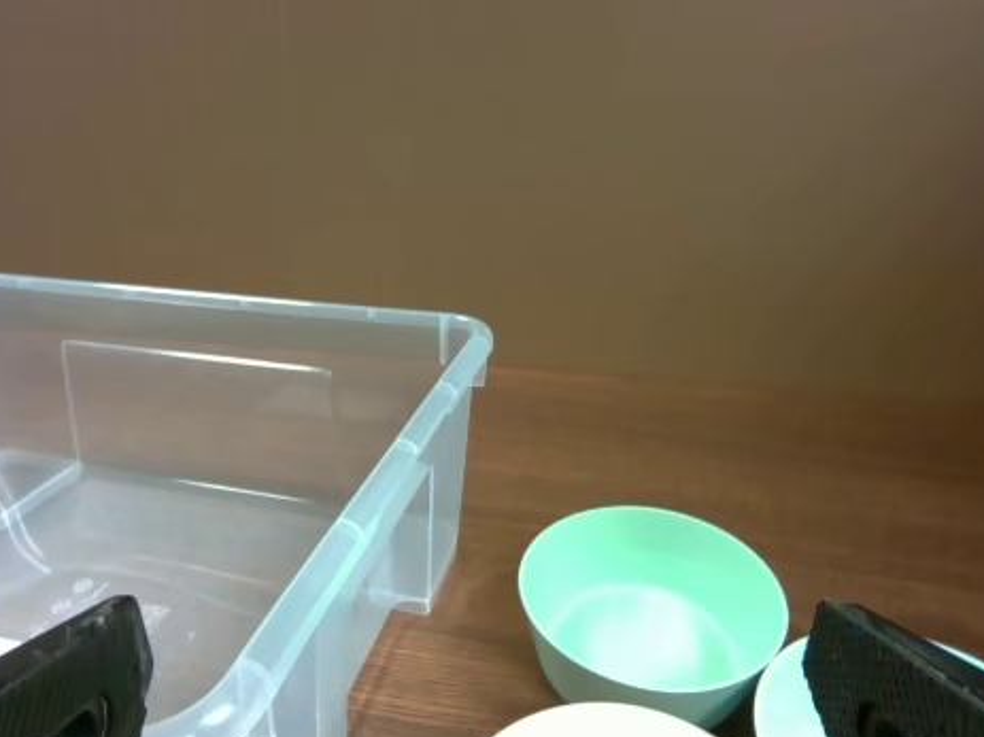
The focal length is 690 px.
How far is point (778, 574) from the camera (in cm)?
39.0
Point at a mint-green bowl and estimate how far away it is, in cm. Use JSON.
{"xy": [651, 593], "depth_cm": 36.3}
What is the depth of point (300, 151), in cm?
58.7
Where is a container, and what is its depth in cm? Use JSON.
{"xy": [173, 447], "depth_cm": 45.0}
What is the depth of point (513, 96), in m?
0.543
